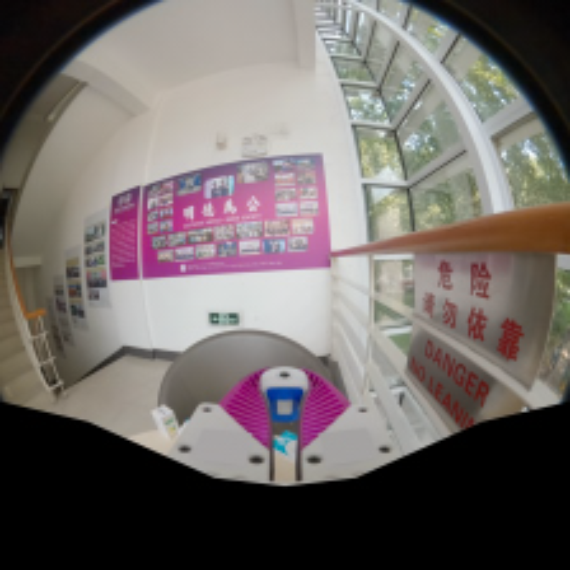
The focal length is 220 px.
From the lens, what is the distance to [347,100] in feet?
6.283

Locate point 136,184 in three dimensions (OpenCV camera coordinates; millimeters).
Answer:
(-1923, -1286, 2164)

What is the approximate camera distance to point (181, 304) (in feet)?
7.599

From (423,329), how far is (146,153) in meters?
3.281

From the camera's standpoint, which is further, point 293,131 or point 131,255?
point 131,255

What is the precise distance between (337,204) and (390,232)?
2.165 feet

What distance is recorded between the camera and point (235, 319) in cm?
227.0

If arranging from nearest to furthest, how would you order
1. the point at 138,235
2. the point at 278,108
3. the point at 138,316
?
the point at 278,108 → the point at 138,235 → the point at 138,316

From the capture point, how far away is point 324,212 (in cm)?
206.0

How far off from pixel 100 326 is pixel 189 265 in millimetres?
2039

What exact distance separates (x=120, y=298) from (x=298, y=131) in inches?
118.91

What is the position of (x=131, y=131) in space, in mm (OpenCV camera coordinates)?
(-2351, -2333, 2072)

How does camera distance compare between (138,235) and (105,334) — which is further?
(105,334)

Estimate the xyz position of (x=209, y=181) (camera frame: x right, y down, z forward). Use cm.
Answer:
(-80.5, -109.3, 210.8)

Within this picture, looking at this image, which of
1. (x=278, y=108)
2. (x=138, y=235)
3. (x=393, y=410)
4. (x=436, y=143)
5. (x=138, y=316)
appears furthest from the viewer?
(x=138, y=316)

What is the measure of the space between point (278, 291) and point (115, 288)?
88.25 inches

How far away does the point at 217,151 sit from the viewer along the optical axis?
6.770 ft

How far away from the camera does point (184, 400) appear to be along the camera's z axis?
865 millimetres

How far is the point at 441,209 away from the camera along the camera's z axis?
1.522 meters

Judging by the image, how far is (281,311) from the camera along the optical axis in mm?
2217

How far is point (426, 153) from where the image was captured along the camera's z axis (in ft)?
5.014

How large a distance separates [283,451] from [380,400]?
1.492 ft

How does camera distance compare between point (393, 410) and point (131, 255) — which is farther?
point (131, 255)
